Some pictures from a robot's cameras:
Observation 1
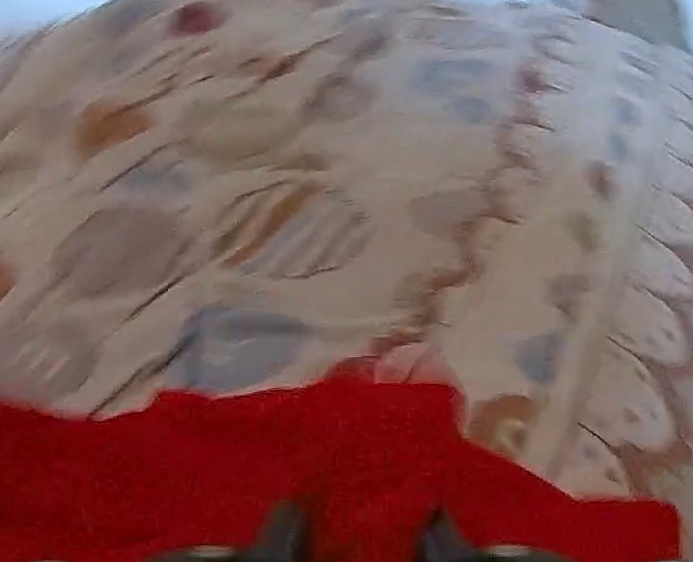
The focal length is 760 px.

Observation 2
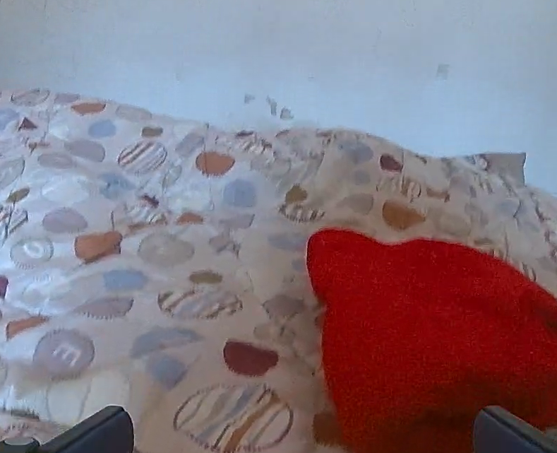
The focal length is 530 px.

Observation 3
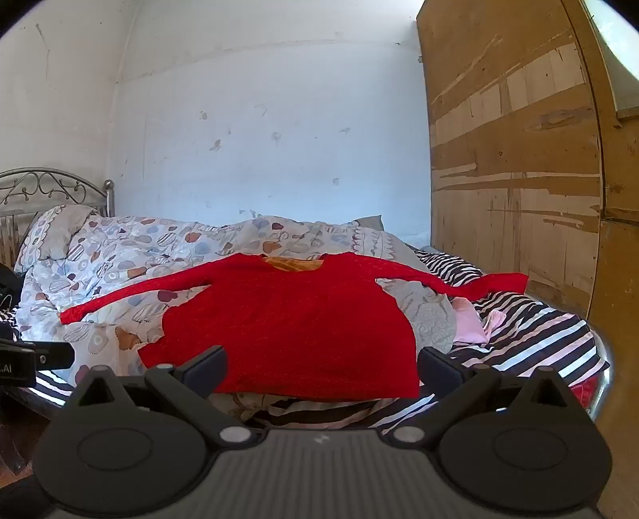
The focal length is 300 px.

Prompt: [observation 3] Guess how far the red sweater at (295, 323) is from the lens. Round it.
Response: 16 inches

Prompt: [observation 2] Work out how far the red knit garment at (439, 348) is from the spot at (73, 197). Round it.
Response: 21 inches

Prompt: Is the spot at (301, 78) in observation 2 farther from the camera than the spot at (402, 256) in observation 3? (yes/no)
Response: yes

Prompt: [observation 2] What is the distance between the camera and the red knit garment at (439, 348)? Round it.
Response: 13 inches

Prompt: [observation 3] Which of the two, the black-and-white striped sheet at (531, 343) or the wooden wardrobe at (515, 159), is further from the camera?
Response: the wooden wardrobe

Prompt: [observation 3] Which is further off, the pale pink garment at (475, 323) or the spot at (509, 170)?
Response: the spot at (509, 170)

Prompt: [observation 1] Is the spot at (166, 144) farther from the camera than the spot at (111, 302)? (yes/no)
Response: yes

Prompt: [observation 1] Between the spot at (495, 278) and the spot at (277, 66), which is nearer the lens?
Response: the spot at (495, 278)

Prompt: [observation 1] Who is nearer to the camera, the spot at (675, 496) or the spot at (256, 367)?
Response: the spot at (675, 496)

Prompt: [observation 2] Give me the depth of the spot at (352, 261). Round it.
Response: 19 inches

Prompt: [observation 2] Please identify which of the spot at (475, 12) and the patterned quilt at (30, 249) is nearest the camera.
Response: the patterned quilt at (30, 249)

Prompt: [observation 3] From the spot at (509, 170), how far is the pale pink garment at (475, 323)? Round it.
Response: 29 inches

